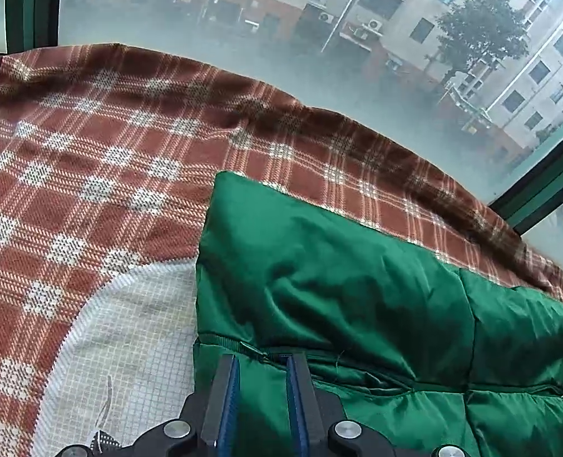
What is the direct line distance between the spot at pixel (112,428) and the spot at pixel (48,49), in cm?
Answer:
Just about 34.7 cm.
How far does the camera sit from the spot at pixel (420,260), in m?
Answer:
0.245 m from the camera.
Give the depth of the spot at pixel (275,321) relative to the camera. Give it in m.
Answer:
About 0.181 m.
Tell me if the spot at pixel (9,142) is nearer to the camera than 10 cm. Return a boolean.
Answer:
False
